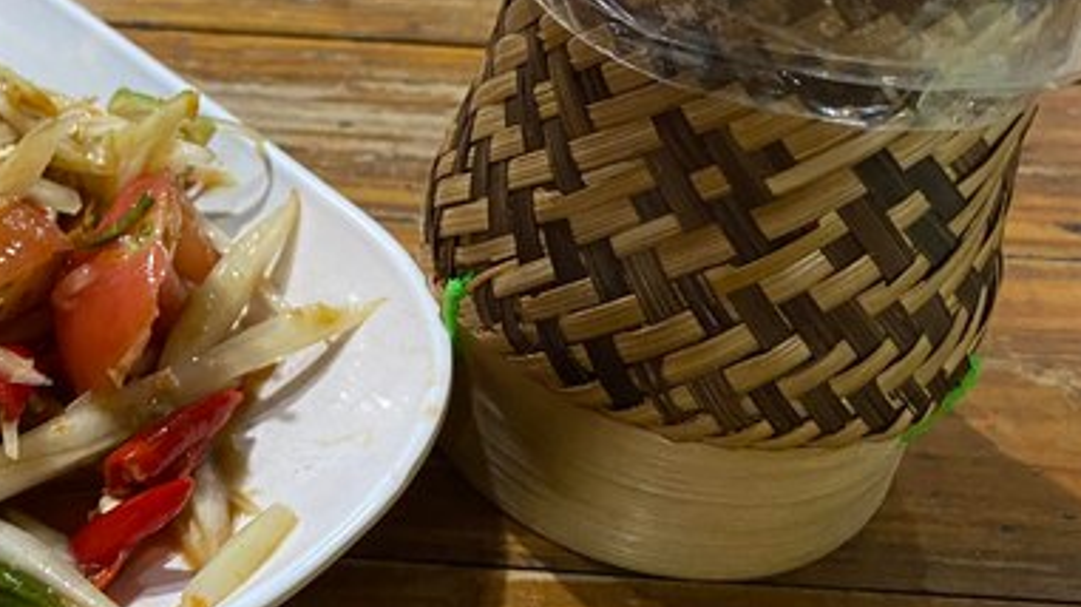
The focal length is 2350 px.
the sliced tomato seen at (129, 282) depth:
42.0 cm
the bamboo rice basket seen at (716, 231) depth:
37.8 cm
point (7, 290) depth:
42.1 cm
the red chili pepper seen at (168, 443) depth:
41.2 cm
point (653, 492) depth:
40.9 cm
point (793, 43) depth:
35.6 cm
